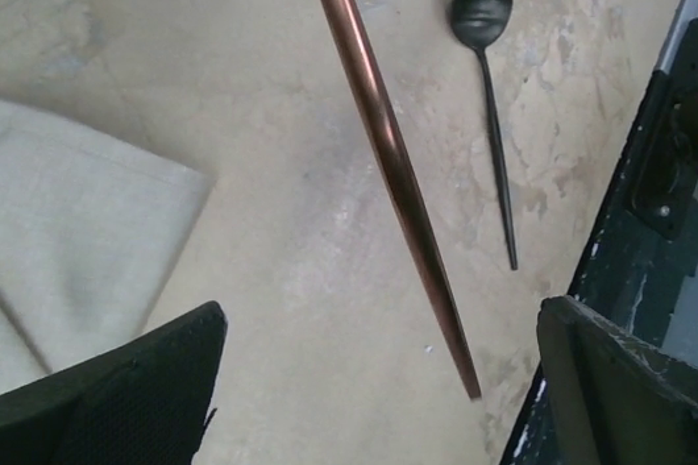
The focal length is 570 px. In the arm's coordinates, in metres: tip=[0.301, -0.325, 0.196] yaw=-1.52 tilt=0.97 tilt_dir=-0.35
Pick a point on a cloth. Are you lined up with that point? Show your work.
Cloth: pixel (40, 215)
Spot straight below the gripper: (234, 269)
Gap right in the image ~ -0.087 m
Gap up in the image ~ 0.027 m
Image right, in the arm's axes = (cos(yaw), sin(yaw)) = (cos(-1.52), sin(-1.52)) = (0.051, -0.999)
Image up, in the arm's axes = (-sin(yaw), cos(yaw)) = (0.999, 0.051)
Move = gap right * image right + gap up * image up = -0.087 * (0.051, -0.999) + 0.027 * (0.999, 0.051) = (0.023, 0.088) m
New position = tip + move = (0.301, -0.325) + (0.023, 0.088) = (0.324, -0.237) m
Distance to move = sqrt(0.023**2 + 0.088**2) = 0.091 m
Lined up (within 0.02 m)? 0.091 >= 0.02, so no
